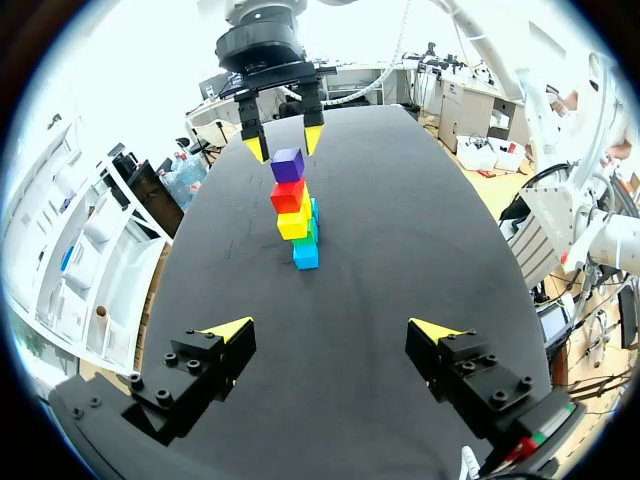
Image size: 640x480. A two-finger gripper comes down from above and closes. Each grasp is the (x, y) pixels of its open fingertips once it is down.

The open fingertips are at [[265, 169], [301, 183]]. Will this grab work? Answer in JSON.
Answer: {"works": false, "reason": "blocked"}

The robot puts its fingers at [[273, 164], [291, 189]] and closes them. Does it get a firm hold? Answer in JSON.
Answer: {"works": false, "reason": "blocked"}

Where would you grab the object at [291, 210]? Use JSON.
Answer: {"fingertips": [[266, 185], [315, 175]]}

